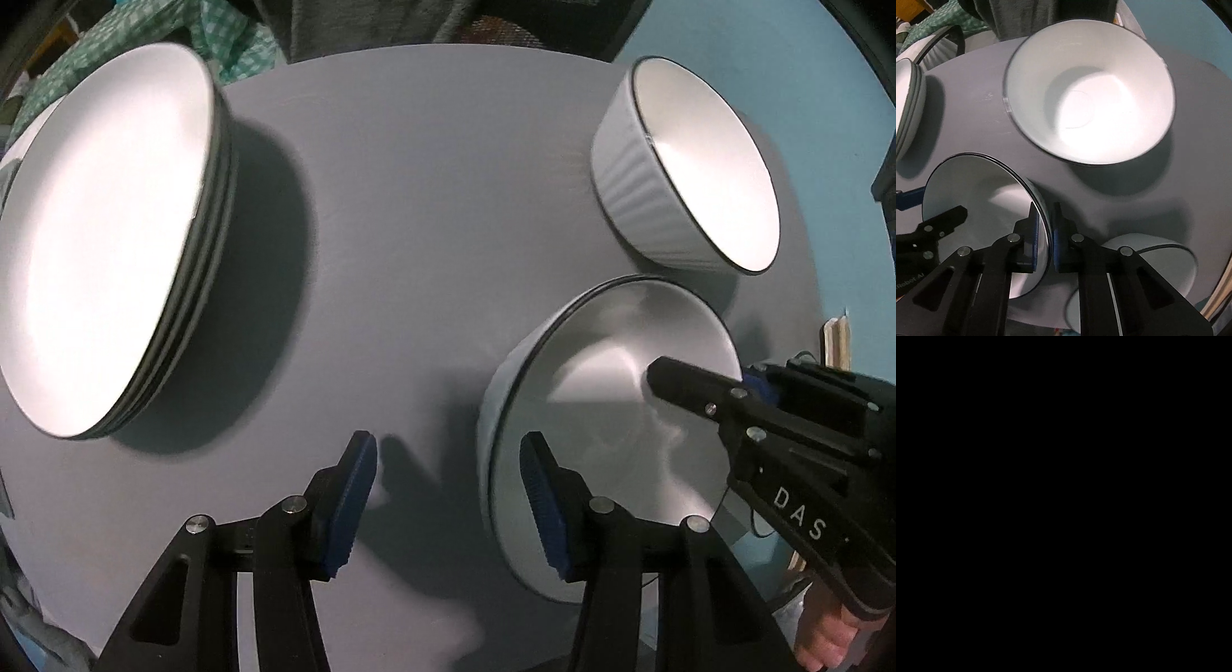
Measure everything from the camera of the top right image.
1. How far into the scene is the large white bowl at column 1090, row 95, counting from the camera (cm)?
14.0
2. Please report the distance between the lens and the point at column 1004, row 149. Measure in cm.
15.2
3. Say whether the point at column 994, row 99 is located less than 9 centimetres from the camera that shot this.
no
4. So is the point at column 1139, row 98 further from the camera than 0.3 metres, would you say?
no
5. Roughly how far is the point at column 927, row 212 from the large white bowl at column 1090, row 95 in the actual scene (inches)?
7.2
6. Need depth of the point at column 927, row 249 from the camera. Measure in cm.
7.0
